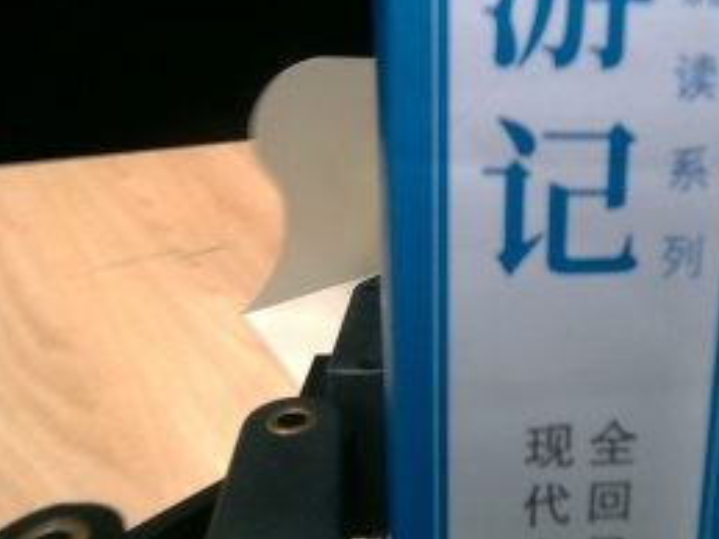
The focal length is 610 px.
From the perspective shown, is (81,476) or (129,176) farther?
(129,176)

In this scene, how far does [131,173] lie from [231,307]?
187 mm

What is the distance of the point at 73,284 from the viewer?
0.422 meters

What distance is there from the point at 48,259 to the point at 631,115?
45.3 cm

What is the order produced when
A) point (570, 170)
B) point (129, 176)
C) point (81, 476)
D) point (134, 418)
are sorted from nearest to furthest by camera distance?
point (570, 170), point (81, 476), point (134, 418), point (129, 176)

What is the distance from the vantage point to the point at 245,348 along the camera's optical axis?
1.302 feet

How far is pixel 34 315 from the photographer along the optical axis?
0.395m

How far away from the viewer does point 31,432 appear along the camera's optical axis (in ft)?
1.078

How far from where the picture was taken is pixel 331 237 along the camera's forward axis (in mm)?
430

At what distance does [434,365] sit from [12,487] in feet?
1.029

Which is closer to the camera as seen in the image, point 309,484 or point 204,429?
point 309,484

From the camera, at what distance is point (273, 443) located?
0.076 m

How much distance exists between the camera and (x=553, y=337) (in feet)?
0.174

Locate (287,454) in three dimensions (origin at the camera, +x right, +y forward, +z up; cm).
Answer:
(-0.8, 7.4, -2.2)

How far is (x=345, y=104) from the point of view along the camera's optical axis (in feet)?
1.214

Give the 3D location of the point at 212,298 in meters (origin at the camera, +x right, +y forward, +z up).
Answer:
(-0.099, 0.431, -0.020)

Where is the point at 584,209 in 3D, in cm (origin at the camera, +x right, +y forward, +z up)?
(1.9, 5.0, 0.5)

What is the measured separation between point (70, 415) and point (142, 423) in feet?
0.118

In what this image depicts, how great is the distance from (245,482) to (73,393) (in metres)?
0.319

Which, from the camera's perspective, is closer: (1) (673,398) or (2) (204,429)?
(1) (673,398)

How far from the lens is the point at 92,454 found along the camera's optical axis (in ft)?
1.061

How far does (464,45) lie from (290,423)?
0.055 m

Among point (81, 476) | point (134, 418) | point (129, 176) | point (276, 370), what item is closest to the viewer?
point (81, 476)
